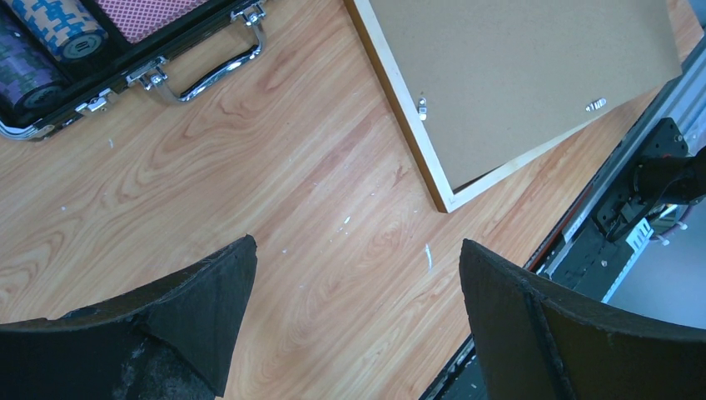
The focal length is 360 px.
<question>From the camera, how far is pixel (257, 337)?
A. 0.351 m B. 0.643 m</question>
<answer>A</answer>
<question>How far into the scene is pixel (440, 246), counting from the camera?
A. 0.763 m B. 0.411 m C. 1.416 m D. 0.222 m</question>
<answer>B</answer>
<question>Which one is closer to the lens, pixel (163, 246) or pixel (594, 373), in this image?
A. pixel (594, 373) B. pixel (163, 246)</question>
<answer>A</answer>
<question>Please tell me the depth of pixel (44, 213) as seen from the camera.
A. 0.157 m B. 0.086 m C. 0.525 m D. 0.287 m</question>
<answer>D</answer>
